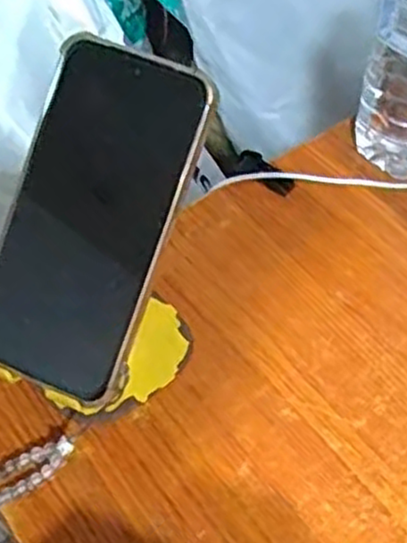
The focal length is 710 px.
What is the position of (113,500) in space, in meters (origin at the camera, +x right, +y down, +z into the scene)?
(-0.046, 0.119, 0.376)

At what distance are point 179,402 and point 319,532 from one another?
0.10m

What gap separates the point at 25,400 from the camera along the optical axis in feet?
1.33

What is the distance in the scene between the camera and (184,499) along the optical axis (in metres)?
0.37

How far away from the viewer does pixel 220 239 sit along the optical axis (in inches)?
18.96

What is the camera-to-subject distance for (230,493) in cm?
37.4

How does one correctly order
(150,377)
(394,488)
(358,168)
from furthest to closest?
1. (358,168)
2. (150,377)
3. (394,488)

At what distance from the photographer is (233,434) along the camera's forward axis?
39.3 centimetres

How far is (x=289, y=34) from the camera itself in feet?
2.97

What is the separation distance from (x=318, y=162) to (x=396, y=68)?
8.8cm

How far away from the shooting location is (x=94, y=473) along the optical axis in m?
0.38

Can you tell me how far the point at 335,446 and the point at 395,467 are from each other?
0.03 metres

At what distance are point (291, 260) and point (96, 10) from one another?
0.39m

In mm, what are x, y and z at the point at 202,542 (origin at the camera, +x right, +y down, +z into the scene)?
(0, 136, 361)

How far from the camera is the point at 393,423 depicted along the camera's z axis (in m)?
0.40

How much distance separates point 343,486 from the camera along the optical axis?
37.3cm

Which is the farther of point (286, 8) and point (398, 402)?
point (286, 8)

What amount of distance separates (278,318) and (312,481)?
10.5cm

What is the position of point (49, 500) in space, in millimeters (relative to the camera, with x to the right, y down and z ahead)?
(-79, 118, 375)

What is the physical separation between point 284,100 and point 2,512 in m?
0.70

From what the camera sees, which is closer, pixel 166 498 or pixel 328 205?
pixel 166 498

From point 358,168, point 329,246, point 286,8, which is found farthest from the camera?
point 286,8

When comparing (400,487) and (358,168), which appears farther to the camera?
(358,168)
